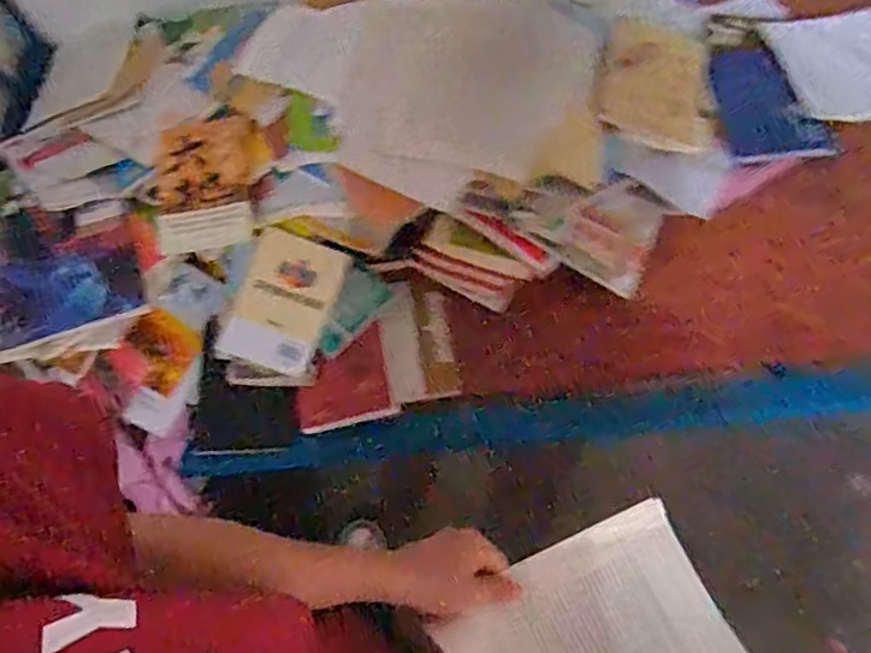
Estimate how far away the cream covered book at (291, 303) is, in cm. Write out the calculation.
Endpoints: (307, 239), (255, 367)
Real span: about 22.3 cm
Apparent span = sqrt((307 - 255)^2 + (367 - 239)^2) = 138 px
Focal length: about 690 px
Depth = focal length * real span / apparent span = 690 * 22.3 / 138 = 111.5 cm
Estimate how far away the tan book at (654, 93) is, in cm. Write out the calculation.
Endpoints: (654, 25), (655, 149)
Real span: about 19.8 cm
Apparent span = sqrt((655 - 654)^2 + (149 - 25)^2) = 124 px
Depth = focal length * real span / apparent span = 690 * 19.8 / 124 = 110.2 cm
